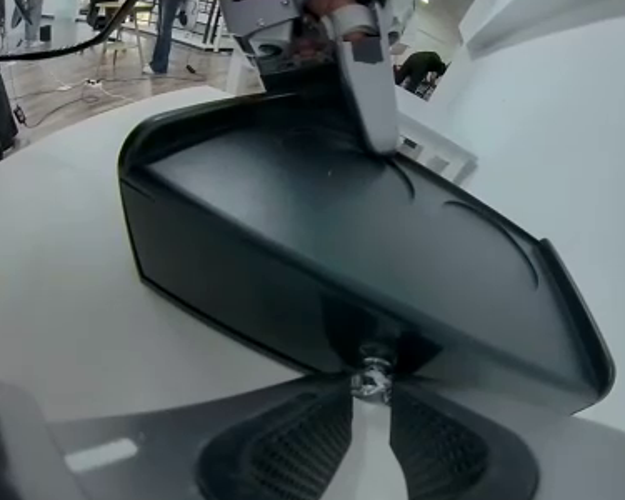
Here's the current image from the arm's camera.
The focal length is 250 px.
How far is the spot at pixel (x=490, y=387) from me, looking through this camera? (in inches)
Maybe 3.4in.

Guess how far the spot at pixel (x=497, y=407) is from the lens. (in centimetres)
I'd estimate 5.7cm.

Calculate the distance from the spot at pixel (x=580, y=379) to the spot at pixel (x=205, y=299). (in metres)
roughly 0.183m

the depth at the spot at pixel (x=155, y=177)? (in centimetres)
Roughly 8.2cm from the viewpoint.

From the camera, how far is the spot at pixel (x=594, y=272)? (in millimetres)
187mm or so.

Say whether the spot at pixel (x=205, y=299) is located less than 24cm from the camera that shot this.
yes

